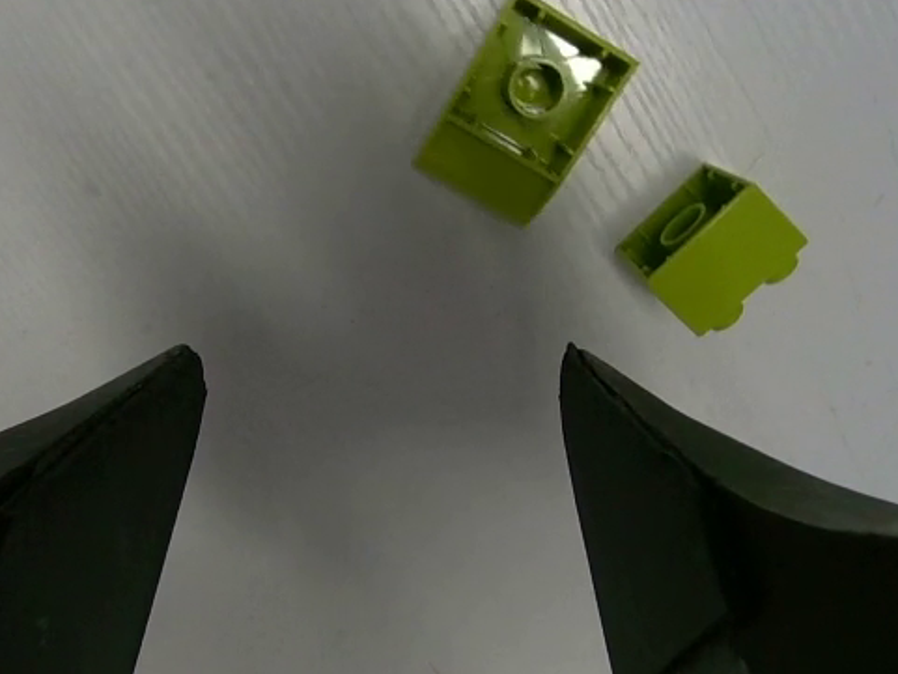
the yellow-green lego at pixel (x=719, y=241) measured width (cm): 3.1
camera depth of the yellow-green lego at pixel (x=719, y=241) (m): 0.160
